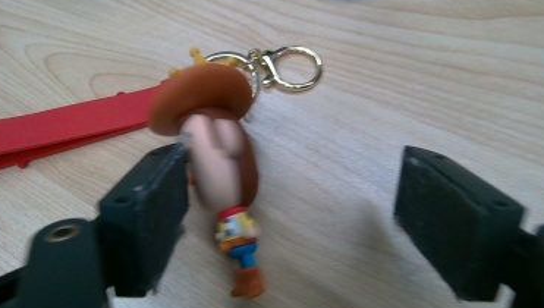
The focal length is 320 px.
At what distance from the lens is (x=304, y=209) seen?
0.116 metres

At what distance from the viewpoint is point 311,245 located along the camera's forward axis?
111 millimetres

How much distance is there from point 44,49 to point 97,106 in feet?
0.185

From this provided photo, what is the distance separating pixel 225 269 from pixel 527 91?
139 millimetres

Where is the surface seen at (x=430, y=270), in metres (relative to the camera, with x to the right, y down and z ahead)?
(0.052, 0.039, 0.106)

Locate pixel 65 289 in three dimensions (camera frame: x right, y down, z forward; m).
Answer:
(-0.032, 0.021, 0.049)

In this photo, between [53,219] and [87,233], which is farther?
[53,219]

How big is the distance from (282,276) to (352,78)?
0.086 m

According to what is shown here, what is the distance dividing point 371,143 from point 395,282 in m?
0.051

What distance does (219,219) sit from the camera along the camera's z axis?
0.277 feet

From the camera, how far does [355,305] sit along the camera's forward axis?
0.103 metres

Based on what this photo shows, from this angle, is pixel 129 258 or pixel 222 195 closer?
pixel 129 258

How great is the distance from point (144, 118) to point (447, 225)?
113mm

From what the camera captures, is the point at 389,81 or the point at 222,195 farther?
the point at 389,81

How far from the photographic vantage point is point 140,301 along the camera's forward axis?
0.342ft

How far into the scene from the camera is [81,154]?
129 millimetres

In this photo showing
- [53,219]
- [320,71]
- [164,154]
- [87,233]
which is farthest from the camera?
[320,71]

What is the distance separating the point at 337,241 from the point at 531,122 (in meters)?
0.091

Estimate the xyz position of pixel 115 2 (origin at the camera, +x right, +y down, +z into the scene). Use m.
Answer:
(-0.082, -0.080, 0.164)

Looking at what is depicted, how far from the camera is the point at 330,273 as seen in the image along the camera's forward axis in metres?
0.107

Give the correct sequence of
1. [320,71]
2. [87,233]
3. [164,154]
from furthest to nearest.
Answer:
[320,71]
[164,154]
[87,233]

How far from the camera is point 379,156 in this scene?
0.404 feet

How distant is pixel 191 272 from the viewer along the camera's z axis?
0.108 m
